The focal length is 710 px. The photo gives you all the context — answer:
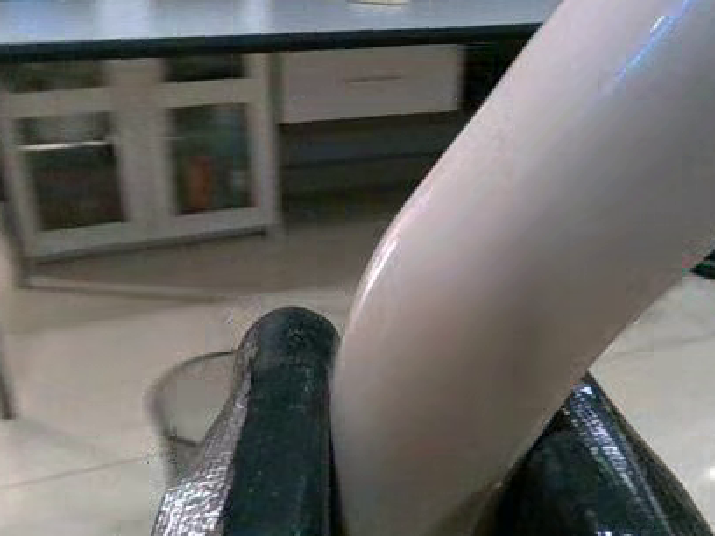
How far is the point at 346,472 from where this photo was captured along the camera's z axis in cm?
6.5

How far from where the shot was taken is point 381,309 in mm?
66

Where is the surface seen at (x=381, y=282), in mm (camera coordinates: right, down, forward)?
(2, 1, 68)

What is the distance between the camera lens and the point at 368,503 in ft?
0.214

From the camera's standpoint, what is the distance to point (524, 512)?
6.2cm

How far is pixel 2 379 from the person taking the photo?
1.175 metres

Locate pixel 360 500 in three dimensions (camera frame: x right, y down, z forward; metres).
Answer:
(0.000, 0.021, 0.065)

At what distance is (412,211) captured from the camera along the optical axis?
0.069 m

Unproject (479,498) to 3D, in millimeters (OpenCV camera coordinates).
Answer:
(11, 22, 66)

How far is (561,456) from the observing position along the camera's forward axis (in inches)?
2.35

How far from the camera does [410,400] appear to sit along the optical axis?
0.062 meters

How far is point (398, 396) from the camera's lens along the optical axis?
62mm
